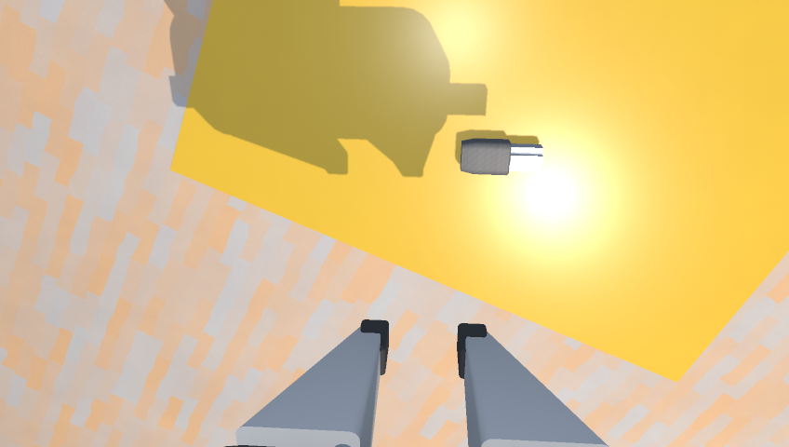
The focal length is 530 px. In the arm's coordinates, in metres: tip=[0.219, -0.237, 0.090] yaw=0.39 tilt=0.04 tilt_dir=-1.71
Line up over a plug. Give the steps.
Plug: pixel (500, 156)
Spot straight below the gripper: (429, 229)
Gap right in the image ≈ 0.032 m
Gap up in the image ≈ 0.042 m
Image right, in the arm's axes = (cos(yaw), sin(yaw)) = (cos(0.39), sin(0.39)) = (0.925, 0.380)
Image up, in the arm's axes = (-sin(yaw), cos(yaw)) = (-0.380, 0.925)
Move = gap right × image right + gap up × image up = 0.032 × (0.925, 0.380) + 0.042 × (-0.380, 0.925) = (0.014, 0.051) m
New position = tip + move = (0.219, -0.237) + (0.014, 0.051) = (0.233, -0.186) m
Length of the move = √(0.014² + 0.051²) = 0.053 m
Lined up before moving (within 0.02 m)? 0.053 ≥ 0.02, so no
